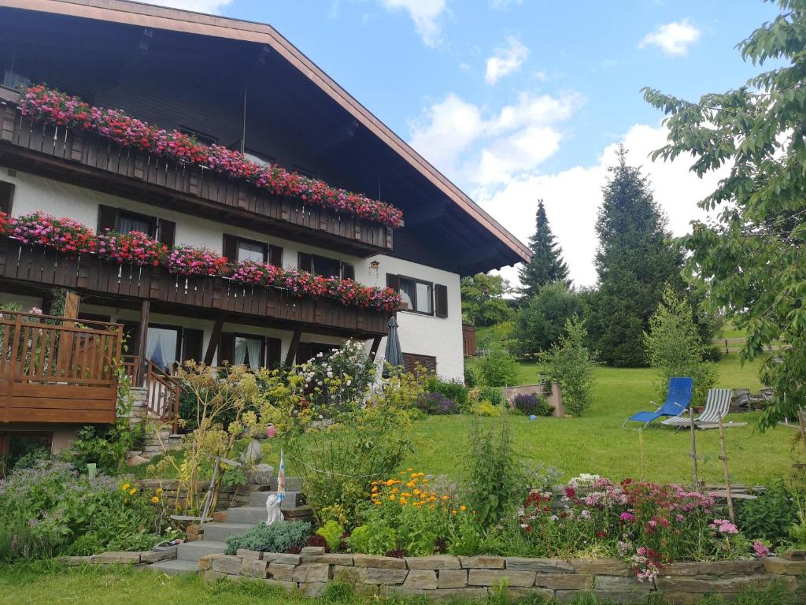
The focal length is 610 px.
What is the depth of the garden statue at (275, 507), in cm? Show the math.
Endpoints: (273, 493), (273, 524)
Physical size: about 32.2 cm
Apparent size = 524 - 493 = 31 px
Distance = focal length * physical size / apparent size = 610 * 32.2 / 31 = 633.6 cm
